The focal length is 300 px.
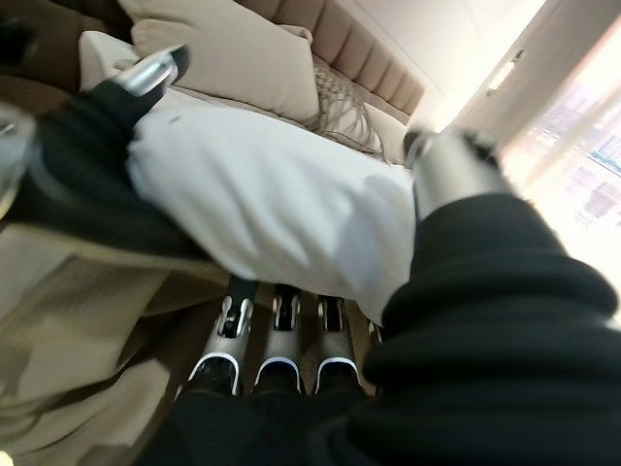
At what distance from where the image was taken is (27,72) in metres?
0.725

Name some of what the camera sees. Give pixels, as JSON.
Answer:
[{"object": "pillow", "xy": [271, 204]}, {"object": "padded headboard", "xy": [359, 57]}]

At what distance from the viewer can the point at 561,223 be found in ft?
7.834

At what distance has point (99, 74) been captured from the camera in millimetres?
706
